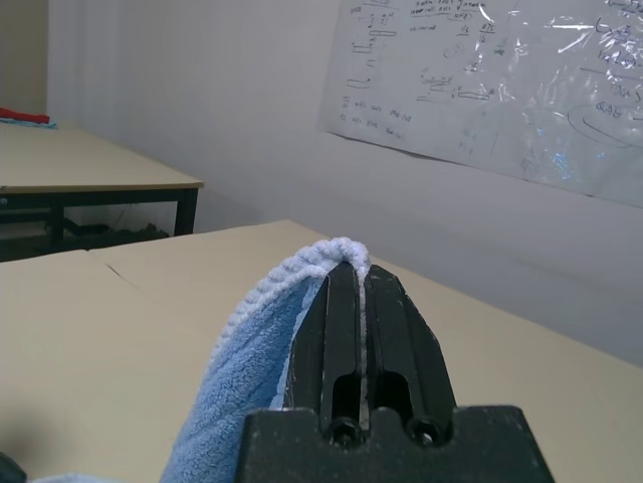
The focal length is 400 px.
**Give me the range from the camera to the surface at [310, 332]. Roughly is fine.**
0.09 metres

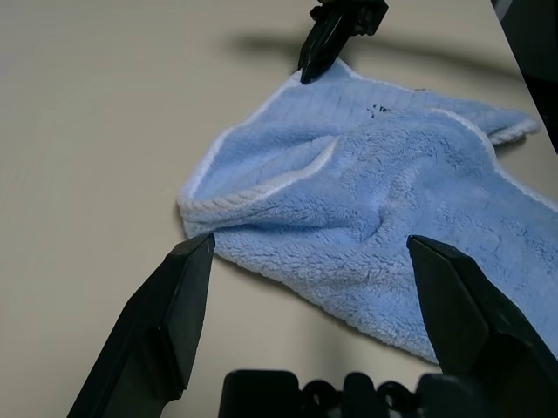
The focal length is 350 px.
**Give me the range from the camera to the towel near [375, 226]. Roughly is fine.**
0.21 metres

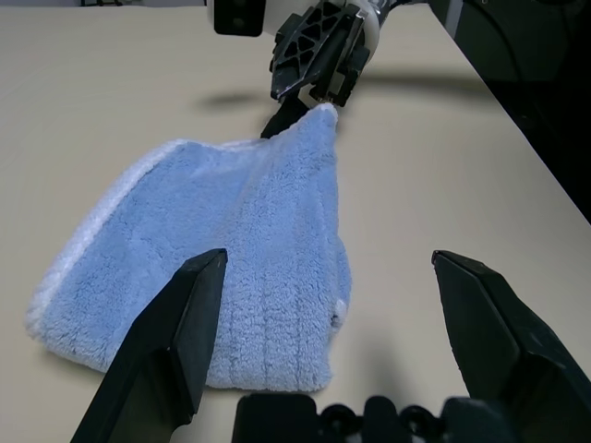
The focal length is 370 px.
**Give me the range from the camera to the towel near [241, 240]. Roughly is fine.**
0.16 metres

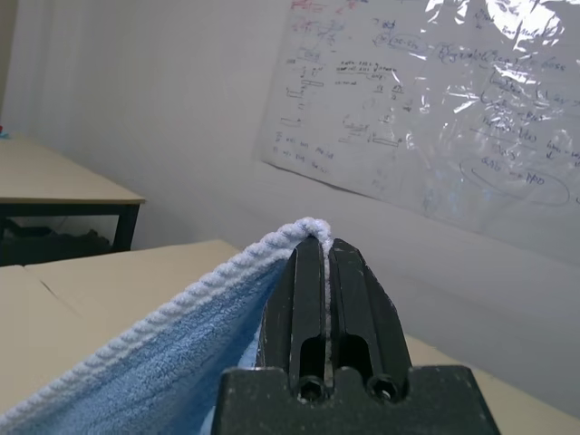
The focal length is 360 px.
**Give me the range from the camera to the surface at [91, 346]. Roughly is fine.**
0.47 metres

